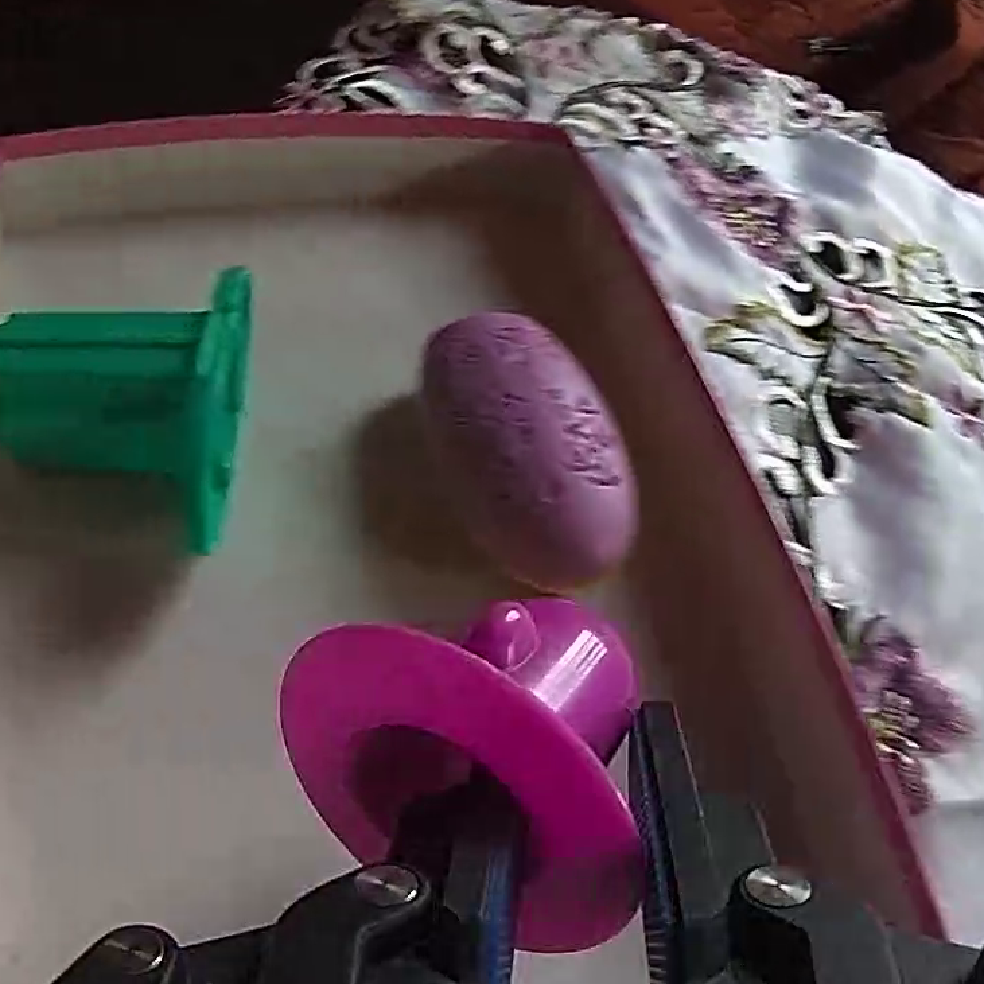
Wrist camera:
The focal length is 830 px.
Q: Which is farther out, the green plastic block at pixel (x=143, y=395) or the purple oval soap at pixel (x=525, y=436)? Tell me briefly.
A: Probably the purple oval soap.
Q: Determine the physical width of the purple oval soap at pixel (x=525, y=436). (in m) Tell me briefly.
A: 0.041 m, roughly.
